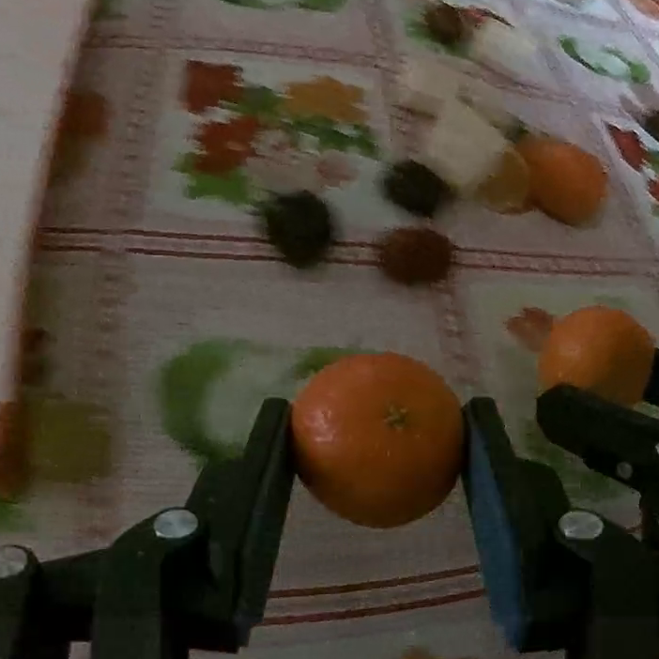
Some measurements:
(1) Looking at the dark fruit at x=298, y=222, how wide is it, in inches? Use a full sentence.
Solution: From the image, the width of the dark fruit at x=298, y=222 is estimated at 0.9 inches.
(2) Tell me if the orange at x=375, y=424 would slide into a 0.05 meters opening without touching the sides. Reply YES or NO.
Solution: YES
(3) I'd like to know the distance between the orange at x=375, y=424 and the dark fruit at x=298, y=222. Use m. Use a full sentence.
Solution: The distance of the orange at x=375, y=424 from the dark fruit at x=298, y=222 is about 0.106 meters.
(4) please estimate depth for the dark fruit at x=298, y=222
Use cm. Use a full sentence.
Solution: From where the picture was taken, the dark fruit at x=298, y=222 is about 19.4 centimeters away.
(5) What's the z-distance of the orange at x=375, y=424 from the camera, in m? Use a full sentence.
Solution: The depth of the orange at x=375, y=424 is 0.101 meters.
